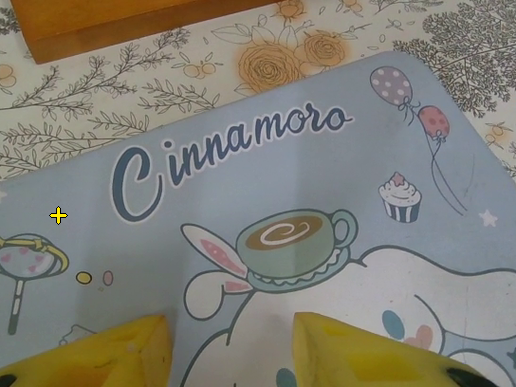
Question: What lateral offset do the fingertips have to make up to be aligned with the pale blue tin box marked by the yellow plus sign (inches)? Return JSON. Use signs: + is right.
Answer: {"right_in": -3.0}

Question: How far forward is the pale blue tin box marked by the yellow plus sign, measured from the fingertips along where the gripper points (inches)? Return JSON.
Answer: {"result_in": 3.1}

